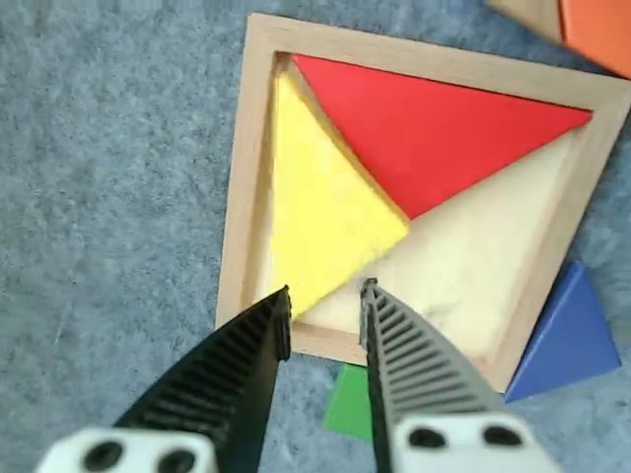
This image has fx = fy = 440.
Taking the surface at (201, 448) as the reference, the surface at (339, 55) is farther away by 6.7 centimeters.
The photo places the surface at (119, 38) at a depth of 15.2 centimeters.
From the look of it, the surface at (507, 172) is 15.3 centimeters from the camera.
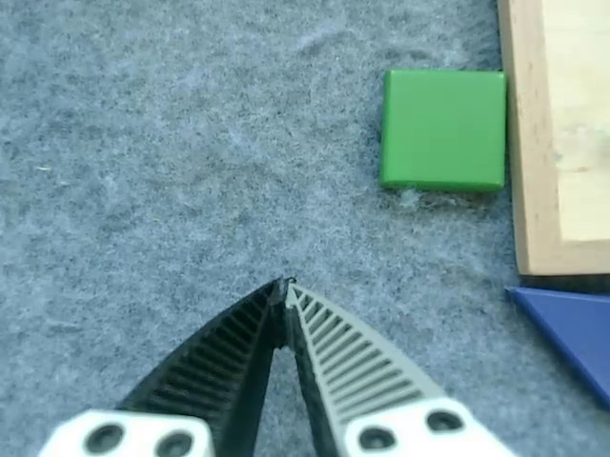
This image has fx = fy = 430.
The photo places the surface at (516, 277) at a depth of 12.7 centimeters.
From the look of it, the surface at (114, 37) is 14.2 centimeters from the camera.
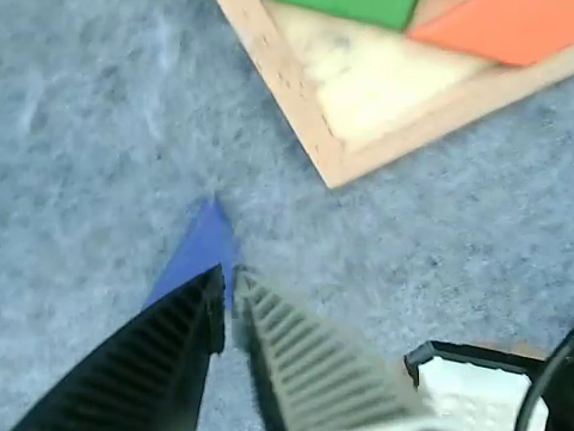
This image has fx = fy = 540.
The photo places the surface at (556, 303) at a depth of 22.5 centimeters.
From the look of it, the surface at (119, 159) is 15.9 centimeters from the camera.
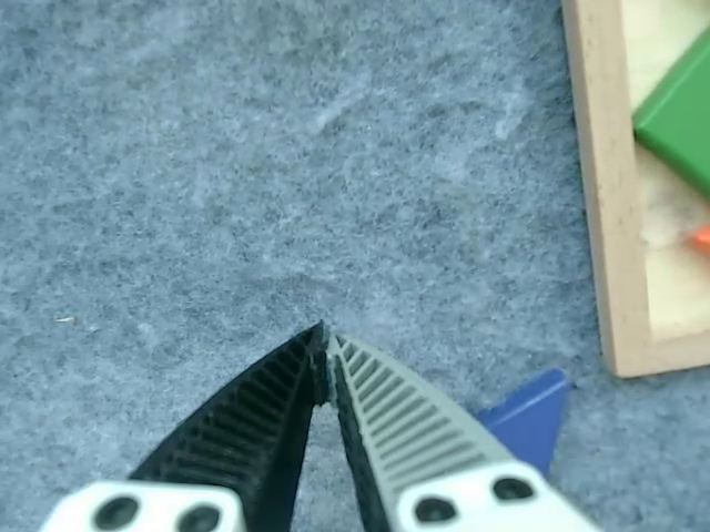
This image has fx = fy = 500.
The photo places the surface at (503, 354) at a depth of 14.0 centimeters.
From the look of it, the surface at (693, 341) is 12.7 centimeters from the camera.
